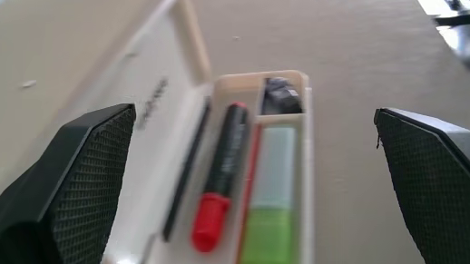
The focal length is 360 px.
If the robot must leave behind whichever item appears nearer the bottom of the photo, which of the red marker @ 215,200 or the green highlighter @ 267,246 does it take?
The red marker
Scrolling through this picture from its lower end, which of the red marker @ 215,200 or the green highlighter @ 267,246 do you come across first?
The green highlighter
